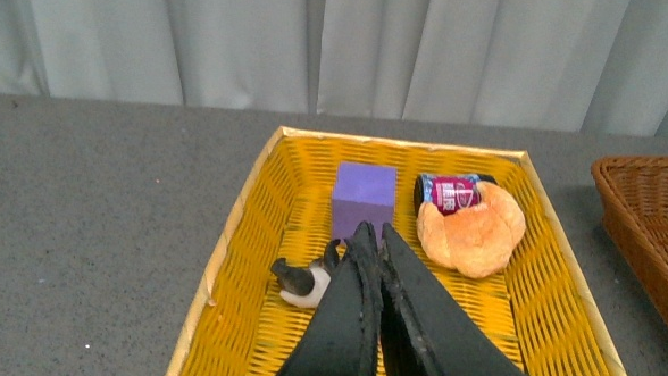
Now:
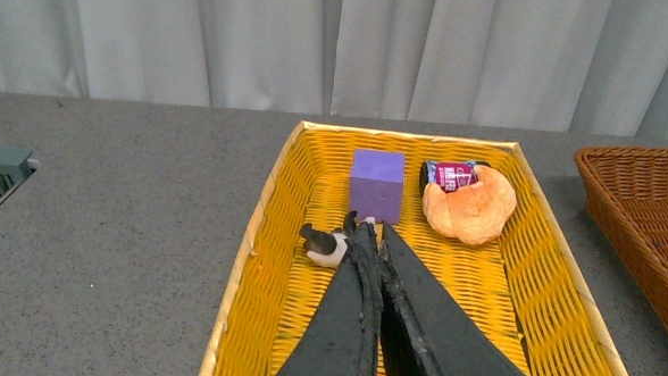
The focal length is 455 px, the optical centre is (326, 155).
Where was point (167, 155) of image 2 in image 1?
[130, 164]
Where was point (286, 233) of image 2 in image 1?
[258, 265]
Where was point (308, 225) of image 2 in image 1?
[281, 260]
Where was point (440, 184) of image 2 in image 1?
[437, 204]
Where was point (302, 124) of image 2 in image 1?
[281, 130]
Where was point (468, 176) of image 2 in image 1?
[470, 193]
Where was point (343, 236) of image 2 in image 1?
[323, 272]
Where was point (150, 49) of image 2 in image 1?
[113, 42]
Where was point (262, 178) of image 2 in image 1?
[236, 193]
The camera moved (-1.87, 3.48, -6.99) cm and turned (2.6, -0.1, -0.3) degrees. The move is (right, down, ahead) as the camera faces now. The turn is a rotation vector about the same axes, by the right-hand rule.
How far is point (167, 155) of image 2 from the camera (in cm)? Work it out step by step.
Match in image 1: (130, 164)
Lens distortion: small
Corrected for the turn = (130, 164) rotated by (-2.6, 0.1, 0.3) degrees = (130, 184)
Parallax in x = 130 − 167 = -37 px
Pixels from centre = 130 − 326 = -196 px
Depth = (focal length × move right − pixels from centre × move ahead) / parallax = (455 × (-1.87) − (-196) × (-6.99)) / (-37) = (-850.85 − 1370.04) / (-37) = -2220.89 / (-37) = 60.0 cm
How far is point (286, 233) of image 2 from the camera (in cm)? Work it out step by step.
Match in image 1: (258, 265)
Lens distortion: small
Corrected for the turn = (258, 265) rotated by (-2.6, 0.1, 0.3) degrees = (257, 287)
Parallax in y = 287 − 233 = 54 px
Pixels from centre = 287 − 155 = 132 px
Depth = (focal length × move down − pixels from centre × move ahead) / parallax = (455 × 3.48 − 132 × (-6.99)) / 54 = (1583.4 − (-922.68)) / 54 = 2506.08 / 54 = 46.4 cm
